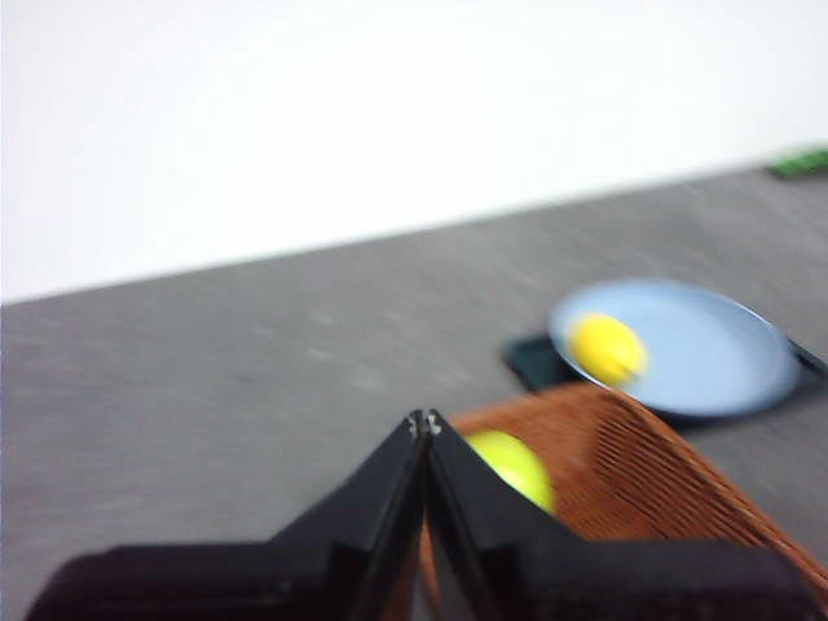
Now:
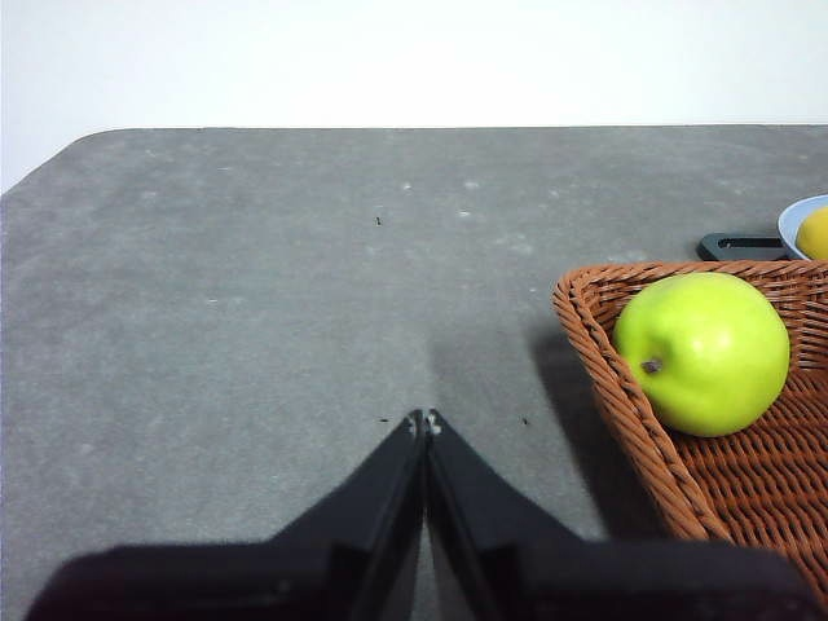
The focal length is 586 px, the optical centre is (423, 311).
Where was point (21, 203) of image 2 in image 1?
out of view
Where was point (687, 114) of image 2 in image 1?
[494, 207]
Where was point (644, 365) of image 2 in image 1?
hidden
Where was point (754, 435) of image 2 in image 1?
hidden
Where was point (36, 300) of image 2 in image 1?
out of view
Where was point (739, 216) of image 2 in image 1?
[536, 313]
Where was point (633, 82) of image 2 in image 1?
[444, 190]
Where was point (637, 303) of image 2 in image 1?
hidden
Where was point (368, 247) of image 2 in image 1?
[238, 413]
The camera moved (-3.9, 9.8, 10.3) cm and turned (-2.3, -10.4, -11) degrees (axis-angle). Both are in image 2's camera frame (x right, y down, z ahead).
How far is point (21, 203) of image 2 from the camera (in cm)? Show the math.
Same point in image 1: out of view, so can't triangulate
Estimated depth ≈ 52.5 cm
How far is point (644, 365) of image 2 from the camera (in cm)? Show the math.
Same point in image 1: hidden, so can't triangulate
Estimated depth ≈ 25.4 cm
